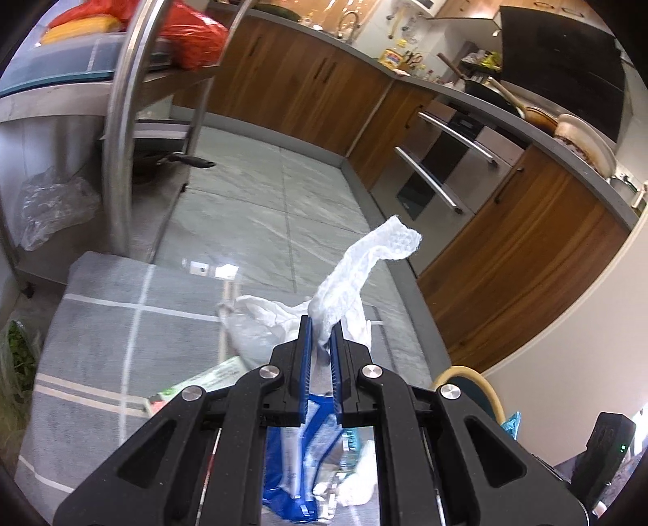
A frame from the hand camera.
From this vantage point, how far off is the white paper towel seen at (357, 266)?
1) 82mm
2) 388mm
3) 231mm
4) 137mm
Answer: 4
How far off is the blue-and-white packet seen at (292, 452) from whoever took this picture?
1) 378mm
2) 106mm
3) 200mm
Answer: 3
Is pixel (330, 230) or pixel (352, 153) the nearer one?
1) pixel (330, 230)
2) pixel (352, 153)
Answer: 1
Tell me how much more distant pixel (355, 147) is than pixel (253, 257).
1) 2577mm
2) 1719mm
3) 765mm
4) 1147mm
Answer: 3
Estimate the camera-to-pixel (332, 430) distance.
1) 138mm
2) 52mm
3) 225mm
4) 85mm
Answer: 3
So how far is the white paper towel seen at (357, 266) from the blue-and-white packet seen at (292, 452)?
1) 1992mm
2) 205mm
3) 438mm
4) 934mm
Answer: 2
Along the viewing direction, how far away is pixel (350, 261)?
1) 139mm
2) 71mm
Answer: 1
